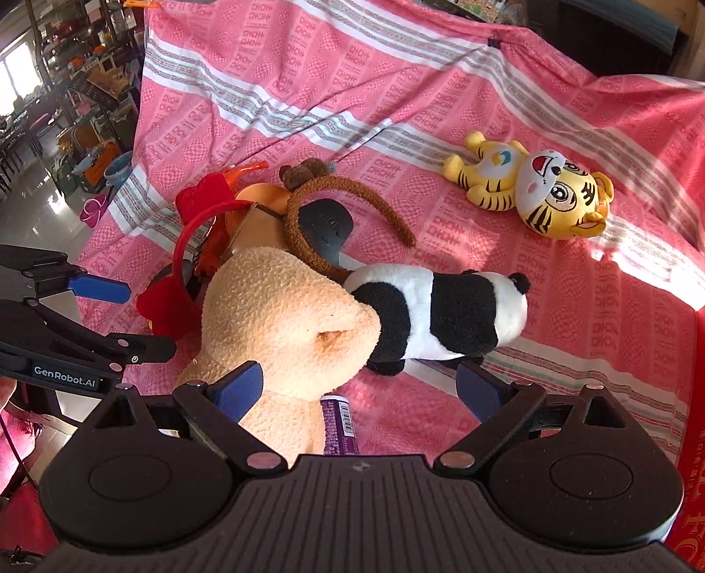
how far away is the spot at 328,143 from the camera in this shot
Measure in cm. about 45.9 cm
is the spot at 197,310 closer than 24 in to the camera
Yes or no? yes
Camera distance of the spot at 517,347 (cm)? about 29.3 cm
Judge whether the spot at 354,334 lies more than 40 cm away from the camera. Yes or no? no
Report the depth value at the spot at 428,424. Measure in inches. about 10.3 in
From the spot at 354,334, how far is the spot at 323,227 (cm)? about 15.8 cm
